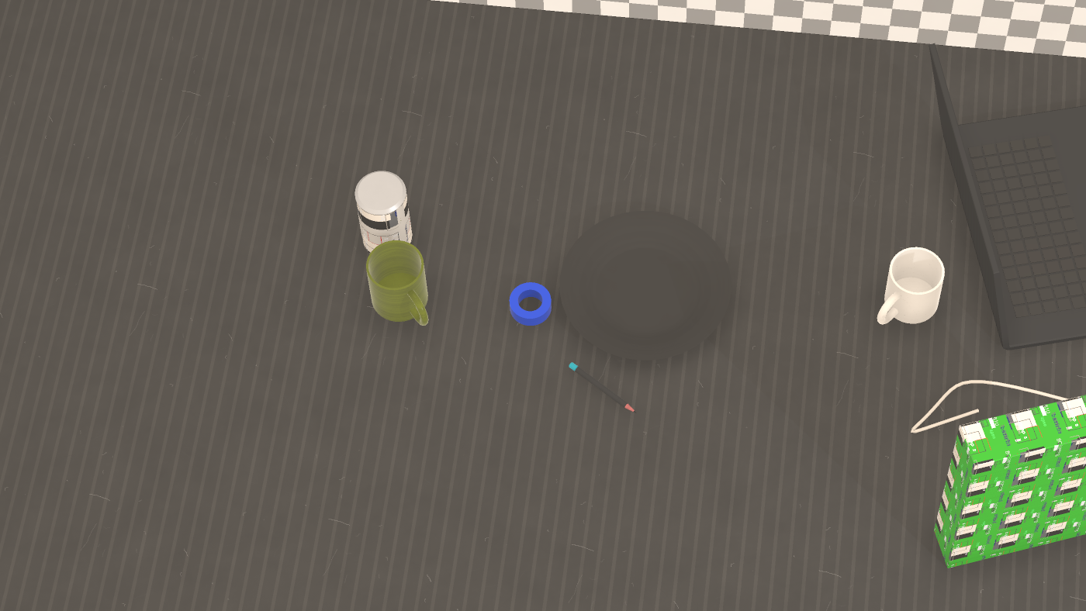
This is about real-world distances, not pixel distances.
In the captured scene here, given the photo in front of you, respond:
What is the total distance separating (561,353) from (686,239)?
0.232m

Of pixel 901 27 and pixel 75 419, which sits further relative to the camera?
pixel 901 27

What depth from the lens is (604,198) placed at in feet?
11.628

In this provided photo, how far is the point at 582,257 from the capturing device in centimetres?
348.5

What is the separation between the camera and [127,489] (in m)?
3.355

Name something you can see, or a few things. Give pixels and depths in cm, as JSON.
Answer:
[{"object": "can", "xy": [382, 209], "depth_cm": 340.3}]

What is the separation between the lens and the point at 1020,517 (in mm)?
3187

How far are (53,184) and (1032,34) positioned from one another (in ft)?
4.707

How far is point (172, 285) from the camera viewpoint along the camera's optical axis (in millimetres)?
3497

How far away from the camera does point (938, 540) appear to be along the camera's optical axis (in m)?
3.287

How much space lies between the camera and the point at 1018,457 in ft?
9.936

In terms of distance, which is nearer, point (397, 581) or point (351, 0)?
point (397, 581)

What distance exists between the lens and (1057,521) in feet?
10.592

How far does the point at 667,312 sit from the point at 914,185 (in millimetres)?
382

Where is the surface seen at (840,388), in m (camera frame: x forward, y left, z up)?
(3.397, -0.380, -0.106)

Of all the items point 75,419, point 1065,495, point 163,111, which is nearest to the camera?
point 1065,495

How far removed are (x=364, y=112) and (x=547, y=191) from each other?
28.1cm

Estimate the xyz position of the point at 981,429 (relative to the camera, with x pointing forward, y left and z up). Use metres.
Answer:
(3.039, -0.501, -0.142)
